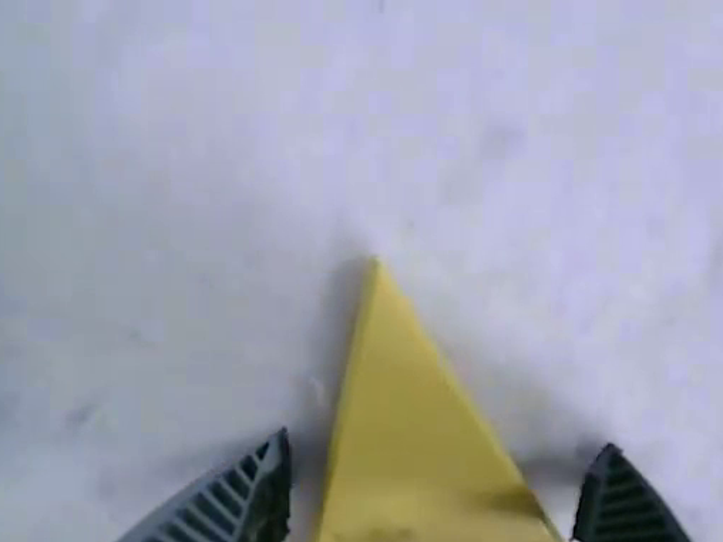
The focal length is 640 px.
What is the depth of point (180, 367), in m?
0.112
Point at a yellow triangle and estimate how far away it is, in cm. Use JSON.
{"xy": [434, 537], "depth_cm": 11.8}
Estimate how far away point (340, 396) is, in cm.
11.3
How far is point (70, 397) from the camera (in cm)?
11.4
